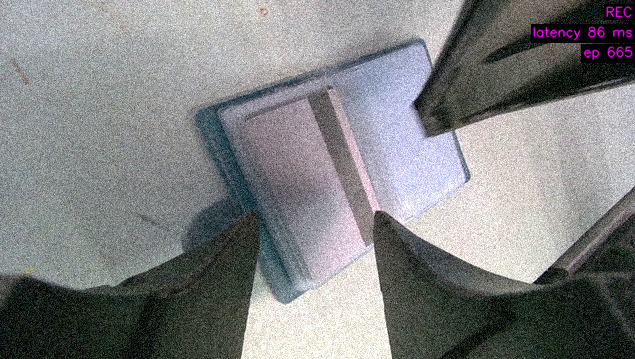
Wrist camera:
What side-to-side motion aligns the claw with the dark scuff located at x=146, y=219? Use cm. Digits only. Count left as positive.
7.2
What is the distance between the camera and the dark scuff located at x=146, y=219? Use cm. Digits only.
13.7
